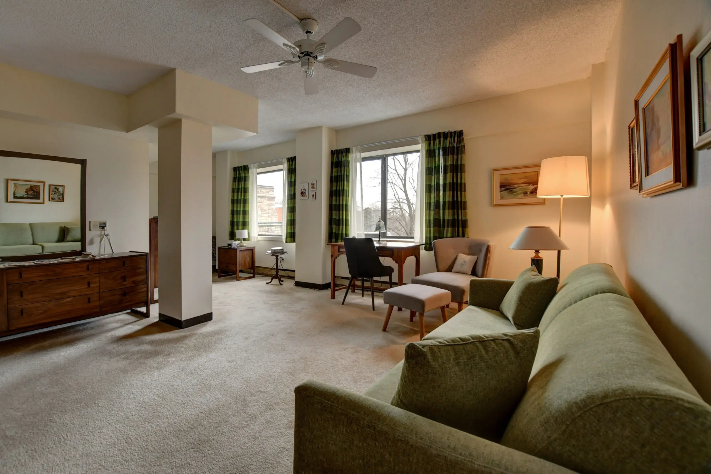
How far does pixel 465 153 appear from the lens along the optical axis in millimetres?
4297

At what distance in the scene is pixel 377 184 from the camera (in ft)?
17.5

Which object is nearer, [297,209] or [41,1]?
[41,1]

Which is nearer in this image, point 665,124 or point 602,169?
point 665,124

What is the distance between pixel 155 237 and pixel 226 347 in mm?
2590

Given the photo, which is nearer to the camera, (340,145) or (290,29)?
(290,29)

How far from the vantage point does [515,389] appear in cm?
88

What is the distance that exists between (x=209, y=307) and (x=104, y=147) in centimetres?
236

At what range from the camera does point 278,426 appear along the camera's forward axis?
5.73ft

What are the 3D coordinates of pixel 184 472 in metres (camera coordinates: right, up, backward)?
(-0.75, -1.04, -1.43)

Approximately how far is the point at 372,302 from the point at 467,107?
2808 mm

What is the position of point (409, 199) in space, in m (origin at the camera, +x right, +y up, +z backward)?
(0.84, 0.58, -5.04)

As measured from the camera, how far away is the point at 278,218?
21.7ft

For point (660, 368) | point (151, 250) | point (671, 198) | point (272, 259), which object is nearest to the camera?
point (660, 368)

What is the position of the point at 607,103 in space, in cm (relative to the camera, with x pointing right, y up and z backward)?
(223, 118, -288)

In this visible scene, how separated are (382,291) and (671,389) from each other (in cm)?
457

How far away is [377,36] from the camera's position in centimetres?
262

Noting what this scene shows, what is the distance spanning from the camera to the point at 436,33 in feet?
8.51

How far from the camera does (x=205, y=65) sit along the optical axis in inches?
121

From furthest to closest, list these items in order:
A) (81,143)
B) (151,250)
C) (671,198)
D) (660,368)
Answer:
1. (151,250)
2. (81,143)
3. (671,198)
4. (660,368)

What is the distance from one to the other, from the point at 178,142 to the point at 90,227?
5.23ft

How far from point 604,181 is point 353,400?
331cm

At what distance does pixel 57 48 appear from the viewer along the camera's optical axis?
2.75 meters
